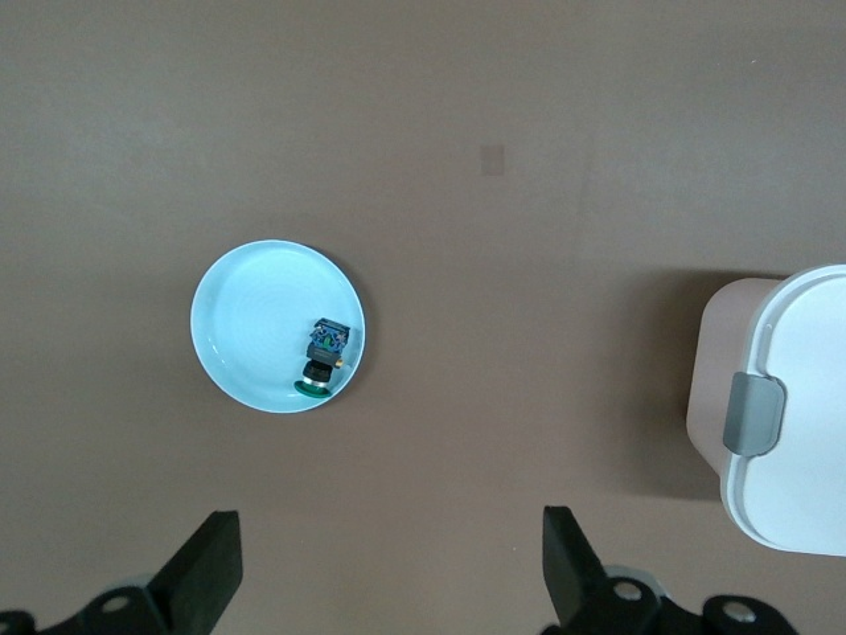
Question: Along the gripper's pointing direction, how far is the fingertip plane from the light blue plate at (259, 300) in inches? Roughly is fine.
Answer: 15 inches.

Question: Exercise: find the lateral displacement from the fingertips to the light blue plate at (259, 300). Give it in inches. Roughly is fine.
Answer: 7 inches to the left.

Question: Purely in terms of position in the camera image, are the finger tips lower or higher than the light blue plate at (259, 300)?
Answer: Lower.

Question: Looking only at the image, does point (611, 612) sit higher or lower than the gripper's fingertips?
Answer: Lower.

